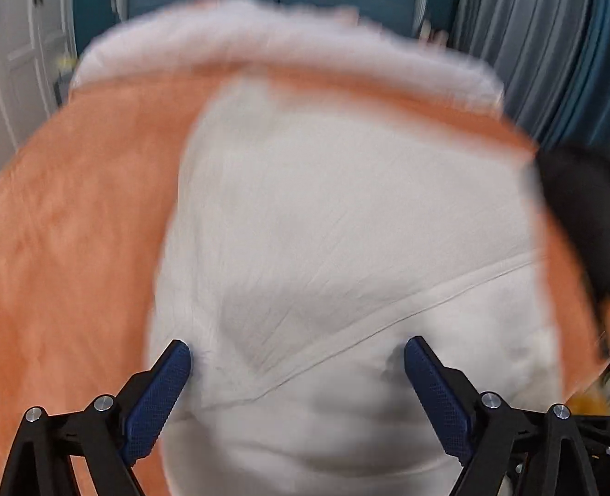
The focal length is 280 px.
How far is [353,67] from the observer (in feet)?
2.565

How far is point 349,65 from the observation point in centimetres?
77.8

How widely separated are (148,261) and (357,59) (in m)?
0.864

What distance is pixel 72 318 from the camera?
200mm

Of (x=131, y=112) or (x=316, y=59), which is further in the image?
(x=316, y=59)

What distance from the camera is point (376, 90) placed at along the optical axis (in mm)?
733

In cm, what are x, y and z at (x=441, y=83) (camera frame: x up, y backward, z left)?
(62.4, -85.5, -51.0)

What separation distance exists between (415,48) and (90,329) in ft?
3.771

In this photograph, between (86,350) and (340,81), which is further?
(340,81)

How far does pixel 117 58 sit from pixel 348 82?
78.3 centimetres

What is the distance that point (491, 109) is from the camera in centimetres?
97.1

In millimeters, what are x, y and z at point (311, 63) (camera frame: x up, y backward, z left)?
(587, -775, -24)

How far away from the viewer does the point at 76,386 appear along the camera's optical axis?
6.33 inches

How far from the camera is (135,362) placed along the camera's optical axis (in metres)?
0.189

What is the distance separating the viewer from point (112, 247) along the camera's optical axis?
26.3cm

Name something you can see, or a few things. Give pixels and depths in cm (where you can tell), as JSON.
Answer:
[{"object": "white pillow", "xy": [279, 34], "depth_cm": 70.8}, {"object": "big white garment", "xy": [343, 214]}]

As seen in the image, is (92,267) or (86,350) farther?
(92,267)

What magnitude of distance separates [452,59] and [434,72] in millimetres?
157
